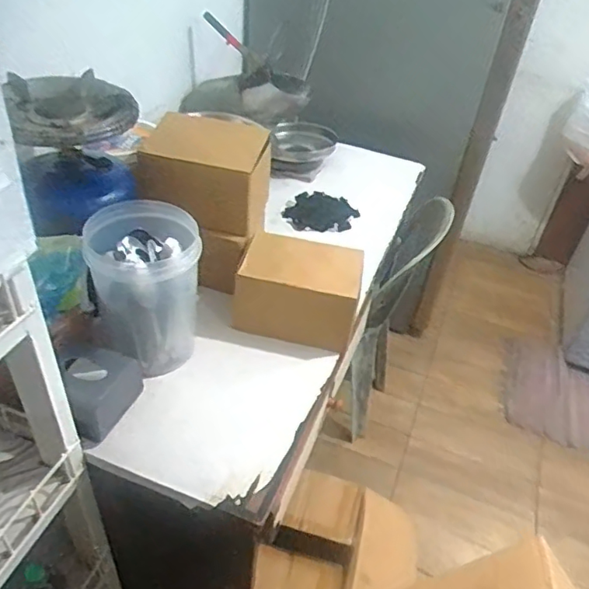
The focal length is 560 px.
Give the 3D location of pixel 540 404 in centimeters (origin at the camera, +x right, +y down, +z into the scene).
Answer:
(89.0, 39.8, 203.5)

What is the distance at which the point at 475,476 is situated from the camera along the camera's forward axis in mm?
1830

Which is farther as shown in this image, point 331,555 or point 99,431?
point 331,555

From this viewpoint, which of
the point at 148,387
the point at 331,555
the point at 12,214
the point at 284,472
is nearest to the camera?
the point at 12,214

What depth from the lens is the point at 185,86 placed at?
1568 mm

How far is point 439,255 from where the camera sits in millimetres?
1871

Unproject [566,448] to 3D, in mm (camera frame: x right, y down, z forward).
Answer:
(939, 532, 1939)

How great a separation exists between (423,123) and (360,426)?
3.036 feet

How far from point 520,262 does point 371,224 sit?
5.483 feet

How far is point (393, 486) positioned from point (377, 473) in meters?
0.061

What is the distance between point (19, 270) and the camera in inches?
21.81

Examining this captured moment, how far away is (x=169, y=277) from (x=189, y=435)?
24.8cm

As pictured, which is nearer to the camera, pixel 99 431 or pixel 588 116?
pixel 99 431

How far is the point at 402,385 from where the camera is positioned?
2.174 meters

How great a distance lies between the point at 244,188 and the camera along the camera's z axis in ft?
3.122

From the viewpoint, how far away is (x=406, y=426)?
6.075 feet

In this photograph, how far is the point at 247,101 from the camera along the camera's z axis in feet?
4.571

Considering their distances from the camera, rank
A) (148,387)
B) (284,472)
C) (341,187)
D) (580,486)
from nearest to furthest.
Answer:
(284,472) < (148,387) < (341,187) < (580,486)

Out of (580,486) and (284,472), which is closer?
(284,472)

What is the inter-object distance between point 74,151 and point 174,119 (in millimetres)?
211

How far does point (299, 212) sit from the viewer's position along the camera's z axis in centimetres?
130.9

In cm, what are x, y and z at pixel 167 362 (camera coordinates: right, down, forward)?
(-20.1, 10.8, 89.1)

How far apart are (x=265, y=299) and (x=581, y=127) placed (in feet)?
5.117
